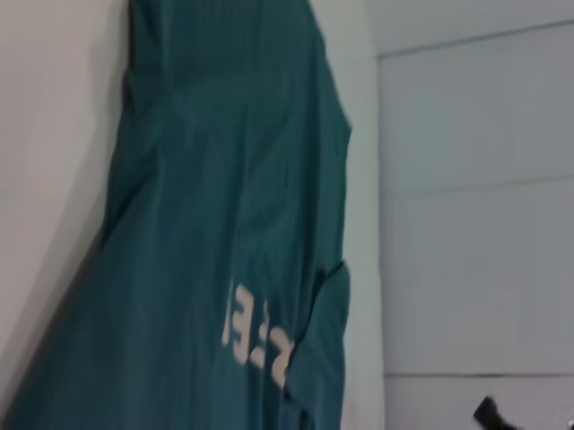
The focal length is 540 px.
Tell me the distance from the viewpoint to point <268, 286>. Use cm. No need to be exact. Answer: 47 centimeters
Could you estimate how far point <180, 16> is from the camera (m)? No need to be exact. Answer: 0.36 meters
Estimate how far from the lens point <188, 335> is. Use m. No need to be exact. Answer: 0.32 meters
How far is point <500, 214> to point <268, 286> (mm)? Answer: 734 millimeters
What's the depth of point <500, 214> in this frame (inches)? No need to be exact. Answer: 42 inches
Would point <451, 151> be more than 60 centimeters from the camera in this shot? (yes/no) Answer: yes
